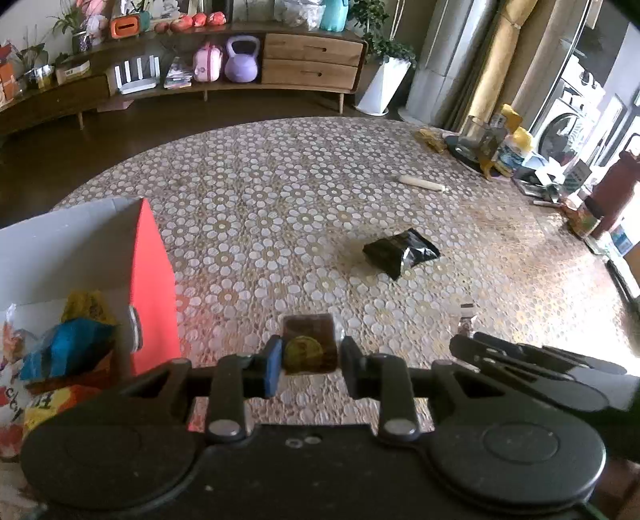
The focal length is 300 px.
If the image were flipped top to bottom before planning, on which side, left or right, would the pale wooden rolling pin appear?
Right

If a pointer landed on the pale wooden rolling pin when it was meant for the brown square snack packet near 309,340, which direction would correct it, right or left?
Left

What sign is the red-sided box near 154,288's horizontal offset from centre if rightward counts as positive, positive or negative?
Negative

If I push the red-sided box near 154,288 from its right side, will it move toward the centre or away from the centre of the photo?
Away from the centre

